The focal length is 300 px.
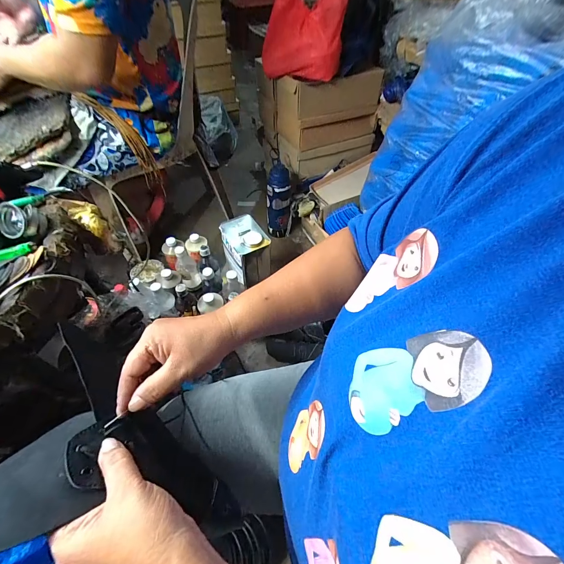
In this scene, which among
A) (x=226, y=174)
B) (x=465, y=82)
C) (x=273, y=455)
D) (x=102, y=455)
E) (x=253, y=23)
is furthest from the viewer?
(x=253, y=23)

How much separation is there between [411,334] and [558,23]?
69.8cm

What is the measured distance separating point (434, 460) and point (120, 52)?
0.885 m

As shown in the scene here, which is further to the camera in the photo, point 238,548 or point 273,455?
point 238,548

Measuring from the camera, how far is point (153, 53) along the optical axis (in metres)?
0.689

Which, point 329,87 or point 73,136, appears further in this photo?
point 329,87

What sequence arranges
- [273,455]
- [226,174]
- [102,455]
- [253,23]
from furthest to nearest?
[253,23] → [226,174] → [273,455] → [102,455]

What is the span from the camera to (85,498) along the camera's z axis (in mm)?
232

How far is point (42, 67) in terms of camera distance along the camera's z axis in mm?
610

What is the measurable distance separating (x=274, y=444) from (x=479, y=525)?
29.6 cm

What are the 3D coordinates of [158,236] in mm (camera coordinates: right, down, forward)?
(-471, -175, 1139)

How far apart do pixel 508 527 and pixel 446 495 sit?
2.6cm

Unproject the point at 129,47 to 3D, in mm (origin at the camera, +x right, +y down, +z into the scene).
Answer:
(-335, -513, 655)

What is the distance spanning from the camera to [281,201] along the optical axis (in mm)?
1078

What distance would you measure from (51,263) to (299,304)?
0.328 m

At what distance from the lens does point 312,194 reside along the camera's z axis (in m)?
1.106

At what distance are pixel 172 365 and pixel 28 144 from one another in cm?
71.5

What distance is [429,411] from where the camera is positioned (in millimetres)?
173

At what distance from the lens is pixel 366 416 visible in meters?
0.198

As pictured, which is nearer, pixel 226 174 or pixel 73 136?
pixel 73 136

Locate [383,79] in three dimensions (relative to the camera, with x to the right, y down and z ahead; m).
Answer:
(0.348, -0.698, 1.029)

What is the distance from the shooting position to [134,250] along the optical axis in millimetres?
1085

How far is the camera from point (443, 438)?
0.162 metres
